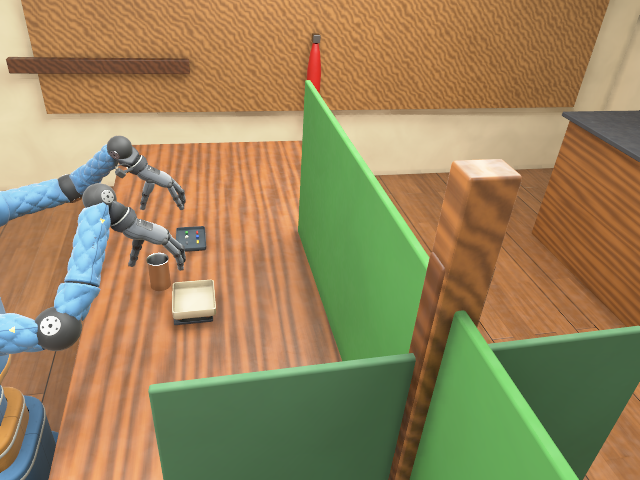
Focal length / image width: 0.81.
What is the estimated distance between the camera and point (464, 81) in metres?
4.02

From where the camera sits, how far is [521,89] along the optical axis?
13.671 feet

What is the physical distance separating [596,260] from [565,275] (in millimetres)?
242

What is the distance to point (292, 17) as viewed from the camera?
137.56 inches

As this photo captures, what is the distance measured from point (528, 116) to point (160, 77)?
2.97 metres

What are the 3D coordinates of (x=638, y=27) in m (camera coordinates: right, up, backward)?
(2.522, 1.683, -4.138)

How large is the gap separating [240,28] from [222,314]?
2.44m

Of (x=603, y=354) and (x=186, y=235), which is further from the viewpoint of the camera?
(x=186, y=235)

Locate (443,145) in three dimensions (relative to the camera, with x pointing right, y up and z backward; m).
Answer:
(1.037, 0.793, -4.388)

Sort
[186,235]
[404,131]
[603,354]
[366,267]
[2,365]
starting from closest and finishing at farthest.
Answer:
[603,354] → [366,267] → [2,365] → [186,235] → [404,131]

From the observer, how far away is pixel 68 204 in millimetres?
3692

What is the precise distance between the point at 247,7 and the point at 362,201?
8.694ft

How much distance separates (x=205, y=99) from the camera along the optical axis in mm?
3667

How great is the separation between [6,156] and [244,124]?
5.494 ft

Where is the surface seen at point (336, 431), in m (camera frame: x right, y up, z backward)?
(0.030, -0.347, -0.948)

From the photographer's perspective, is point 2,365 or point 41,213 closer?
point 2,365

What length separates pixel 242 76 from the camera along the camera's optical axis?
363.5 cm

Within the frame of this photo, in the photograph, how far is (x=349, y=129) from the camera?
4120 mm

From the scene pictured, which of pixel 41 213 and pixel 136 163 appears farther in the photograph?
pixel 41 213

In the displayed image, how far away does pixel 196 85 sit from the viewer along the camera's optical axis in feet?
11.81

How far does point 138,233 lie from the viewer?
1230mm

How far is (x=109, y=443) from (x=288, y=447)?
564mm

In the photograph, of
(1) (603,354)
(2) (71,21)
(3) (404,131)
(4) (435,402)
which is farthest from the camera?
(3) (404,131)
